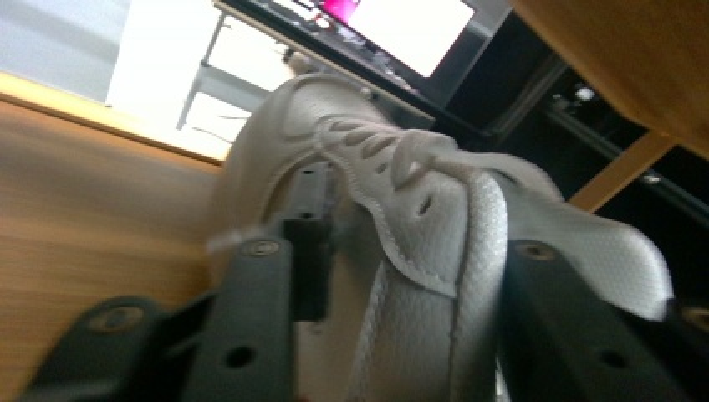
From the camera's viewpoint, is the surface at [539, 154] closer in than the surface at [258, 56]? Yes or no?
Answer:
Yes
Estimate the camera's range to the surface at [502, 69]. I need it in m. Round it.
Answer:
Around 1.4 m
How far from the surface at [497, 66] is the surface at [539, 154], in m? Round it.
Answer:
Around 0.4 m
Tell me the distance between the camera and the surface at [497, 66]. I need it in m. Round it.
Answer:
Around 1.4 m
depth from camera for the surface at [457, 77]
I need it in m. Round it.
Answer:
Around 1.5 m
